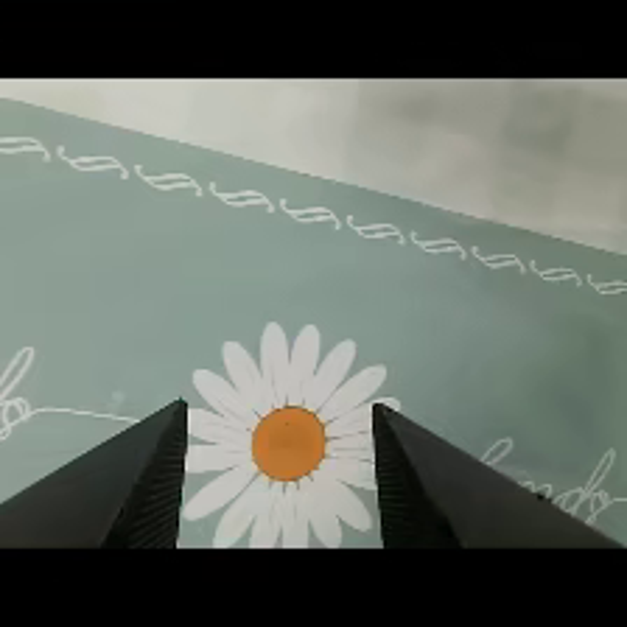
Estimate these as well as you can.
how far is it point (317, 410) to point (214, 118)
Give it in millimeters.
152 mm

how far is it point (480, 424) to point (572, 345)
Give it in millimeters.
69 mm

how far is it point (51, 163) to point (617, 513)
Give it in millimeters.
357 mm

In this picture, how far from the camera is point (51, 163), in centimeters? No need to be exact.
31 cm

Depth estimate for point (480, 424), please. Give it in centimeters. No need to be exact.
36 cm

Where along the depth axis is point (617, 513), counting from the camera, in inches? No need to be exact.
15 in

